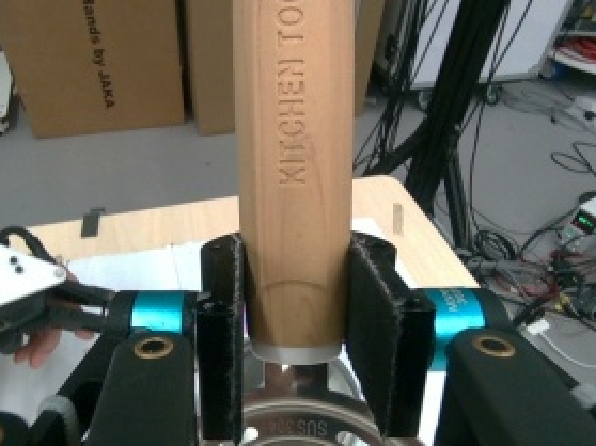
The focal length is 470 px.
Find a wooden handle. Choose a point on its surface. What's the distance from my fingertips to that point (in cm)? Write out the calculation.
Where the fingertips would meet: at (281, 282), depth ≈ 11.2 cm
Wooden handle: at (293, 35), depth ≈ 9.2 cm
Forward = object depth - fingertip depth = 9.2 - 11.2 = -2.0 cm
Right of the fingertips ≈ 0.1 cm
Down from the fingertips ≈ -5.0 cm
Straight-line distance = √(forward² + right² + down²) = √((-2.0)² + 0.1² + (-5.0)²) = 5.4 cm
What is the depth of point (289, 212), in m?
0.10
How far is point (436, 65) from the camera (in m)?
1.92
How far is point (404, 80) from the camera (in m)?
1.30
